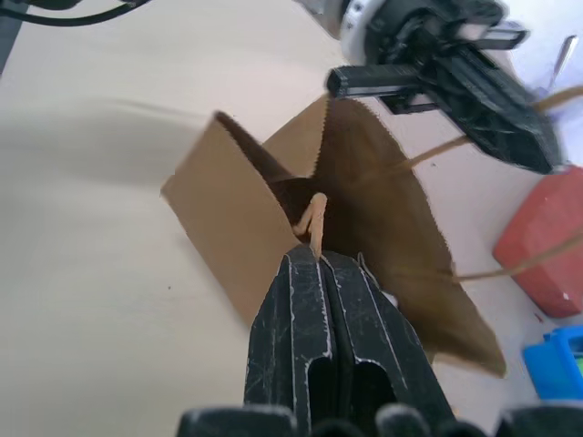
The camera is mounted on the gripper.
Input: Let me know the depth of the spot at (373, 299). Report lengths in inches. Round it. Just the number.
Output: 3
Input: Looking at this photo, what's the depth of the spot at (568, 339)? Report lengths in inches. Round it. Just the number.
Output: 16
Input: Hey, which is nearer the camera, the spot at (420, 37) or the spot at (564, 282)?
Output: spot at (420, 37)
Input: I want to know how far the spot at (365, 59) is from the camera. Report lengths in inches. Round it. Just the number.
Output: 8
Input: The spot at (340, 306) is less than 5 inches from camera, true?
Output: Yes.
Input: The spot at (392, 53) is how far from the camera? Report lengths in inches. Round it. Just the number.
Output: 8
